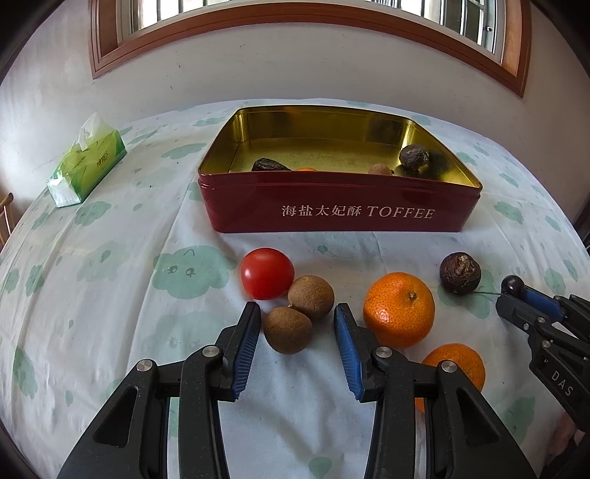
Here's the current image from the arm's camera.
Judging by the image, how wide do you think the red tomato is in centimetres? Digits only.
3.0
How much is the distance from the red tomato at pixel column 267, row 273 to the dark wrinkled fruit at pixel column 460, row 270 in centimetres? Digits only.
12.9
